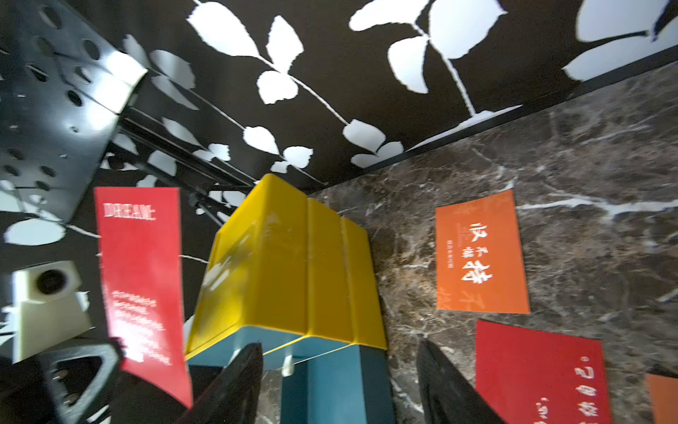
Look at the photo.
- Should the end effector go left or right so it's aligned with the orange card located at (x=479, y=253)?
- Right
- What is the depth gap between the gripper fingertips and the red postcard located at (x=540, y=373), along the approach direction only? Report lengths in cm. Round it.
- 8 centimeters
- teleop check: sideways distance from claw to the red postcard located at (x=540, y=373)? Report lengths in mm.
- 195 millimeters right
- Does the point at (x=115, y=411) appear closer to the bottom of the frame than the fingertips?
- Yes
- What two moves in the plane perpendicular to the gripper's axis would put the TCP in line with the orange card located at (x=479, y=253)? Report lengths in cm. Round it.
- 18 centimeters right; 9 centimeters down
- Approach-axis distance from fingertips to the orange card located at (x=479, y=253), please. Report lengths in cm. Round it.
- 20 centimeters
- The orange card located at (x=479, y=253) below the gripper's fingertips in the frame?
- No
